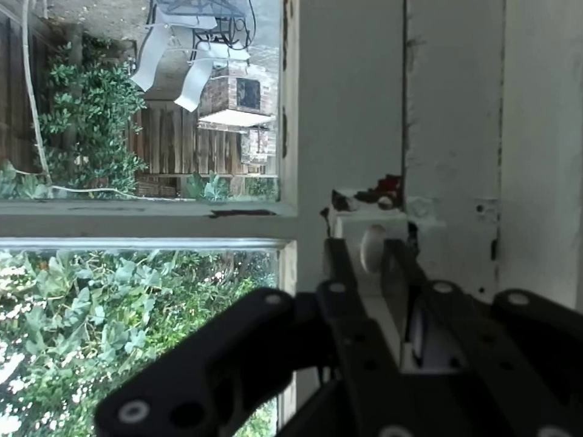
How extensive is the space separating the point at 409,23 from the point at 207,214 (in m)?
0.122

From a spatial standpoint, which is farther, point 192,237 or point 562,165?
point 192,237

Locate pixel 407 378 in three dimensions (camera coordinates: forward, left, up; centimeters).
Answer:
(9.3, -2.4, -3.3)

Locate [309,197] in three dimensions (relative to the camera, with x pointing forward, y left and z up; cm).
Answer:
(19.7, -0.8, 0.9)

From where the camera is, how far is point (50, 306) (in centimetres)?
299.2

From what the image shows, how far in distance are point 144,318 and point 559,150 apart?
315.4cm

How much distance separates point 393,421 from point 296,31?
0.557ft

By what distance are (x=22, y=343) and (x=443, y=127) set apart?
11.581 feet

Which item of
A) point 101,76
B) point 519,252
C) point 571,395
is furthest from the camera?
point 101,76

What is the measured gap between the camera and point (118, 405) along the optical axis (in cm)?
8.2

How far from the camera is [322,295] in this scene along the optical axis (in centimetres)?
12.3

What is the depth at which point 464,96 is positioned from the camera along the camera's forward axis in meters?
0.201

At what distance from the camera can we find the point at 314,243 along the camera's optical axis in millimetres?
198

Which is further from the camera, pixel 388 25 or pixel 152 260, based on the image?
pixel 152 260

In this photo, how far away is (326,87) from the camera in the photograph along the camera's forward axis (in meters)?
0.195

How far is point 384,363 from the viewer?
0.089 m

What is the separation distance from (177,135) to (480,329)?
16.330ft

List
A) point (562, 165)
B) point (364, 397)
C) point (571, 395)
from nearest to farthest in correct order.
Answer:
point (364, 397) → point (571, 395) → point (562, 165)

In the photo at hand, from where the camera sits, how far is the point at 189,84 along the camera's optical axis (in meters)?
4.747

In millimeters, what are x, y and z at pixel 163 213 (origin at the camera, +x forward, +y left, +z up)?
(195, 56, 2)

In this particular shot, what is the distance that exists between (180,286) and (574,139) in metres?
3.132

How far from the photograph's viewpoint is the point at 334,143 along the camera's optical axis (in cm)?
19.6

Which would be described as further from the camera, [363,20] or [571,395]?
[363,20]
